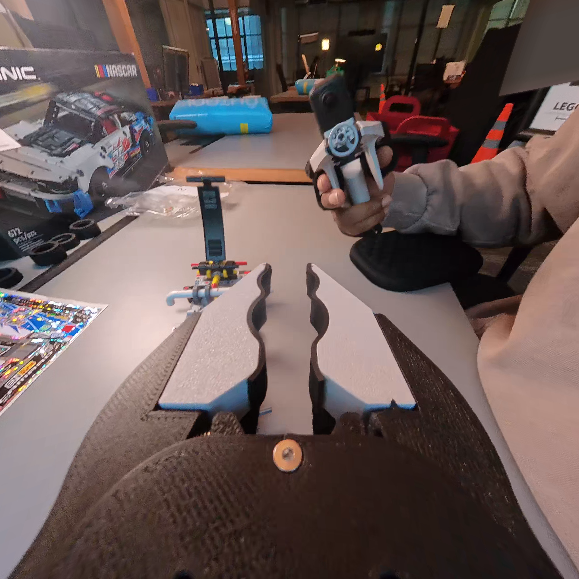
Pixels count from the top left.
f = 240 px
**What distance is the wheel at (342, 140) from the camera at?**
18.8 cm.

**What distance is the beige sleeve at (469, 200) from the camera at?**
33.1 cm.

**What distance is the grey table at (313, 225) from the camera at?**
47.4 cm.

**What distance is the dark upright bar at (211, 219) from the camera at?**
28.2 cm.

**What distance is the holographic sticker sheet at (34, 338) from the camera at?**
28.1 cm.

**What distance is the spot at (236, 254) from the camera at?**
40.8 cm.

